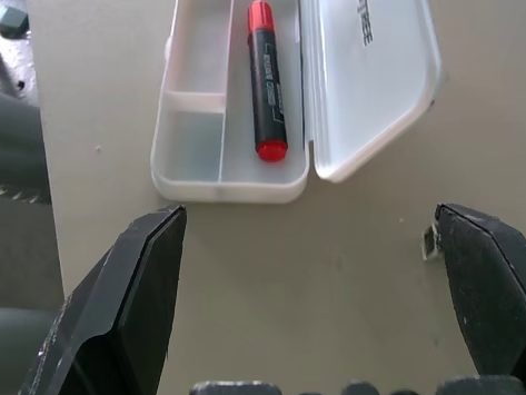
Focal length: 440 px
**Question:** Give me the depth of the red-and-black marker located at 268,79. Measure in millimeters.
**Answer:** 269 millimeters

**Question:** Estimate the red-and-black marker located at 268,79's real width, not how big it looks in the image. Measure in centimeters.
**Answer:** 1.7 centimeters

